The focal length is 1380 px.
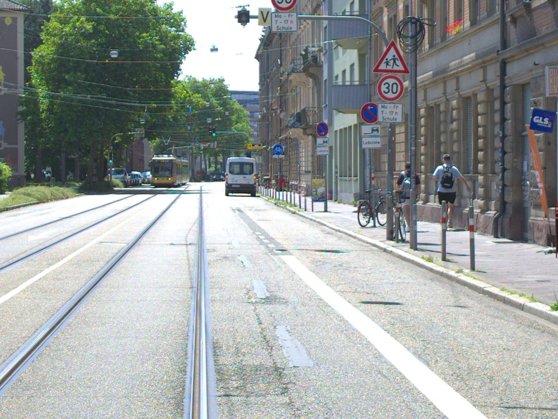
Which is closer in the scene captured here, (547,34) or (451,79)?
(547,34)

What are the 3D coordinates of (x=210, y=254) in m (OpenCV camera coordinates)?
(-1.24, 0.81, 24.81)

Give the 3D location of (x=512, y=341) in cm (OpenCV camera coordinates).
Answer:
(217, 122, 1282)

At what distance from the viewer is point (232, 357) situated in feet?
36.7

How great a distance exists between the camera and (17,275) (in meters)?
19.0

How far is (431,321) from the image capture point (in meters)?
14.2

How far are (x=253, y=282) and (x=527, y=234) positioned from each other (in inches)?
488

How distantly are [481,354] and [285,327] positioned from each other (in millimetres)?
2273

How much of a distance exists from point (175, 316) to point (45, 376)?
4283mm

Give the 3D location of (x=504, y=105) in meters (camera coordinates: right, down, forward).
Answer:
(5.28, -2.43, 32.27)

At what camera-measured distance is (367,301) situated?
53.7ft

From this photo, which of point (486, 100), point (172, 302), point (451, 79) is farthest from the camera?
point (451, 79)

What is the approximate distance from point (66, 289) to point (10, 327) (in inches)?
160

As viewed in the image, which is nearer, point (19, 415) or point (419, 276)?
point (19, 415)

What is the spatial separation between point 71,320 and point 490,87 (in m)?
21.3

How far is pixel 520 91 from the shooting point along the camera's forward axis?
1179 inches

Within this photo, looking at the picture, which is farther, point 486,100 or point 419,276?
point 486,100

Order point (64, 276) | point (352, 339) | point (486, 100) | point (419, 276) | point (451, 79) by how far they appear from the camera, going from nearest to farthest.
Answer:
point (352, 339) < point (64, 276) < point (419, 276) < point (486, 100) < point (451, 79)

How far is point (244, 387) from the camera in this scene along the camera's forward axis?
969 centimetres

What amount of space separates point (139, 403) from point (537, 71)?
2063 cm

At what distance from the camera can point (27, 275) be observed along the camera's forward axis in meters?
19.0

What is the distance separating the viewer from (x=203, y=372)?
10.4 metres

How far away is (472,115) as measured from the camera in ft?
117
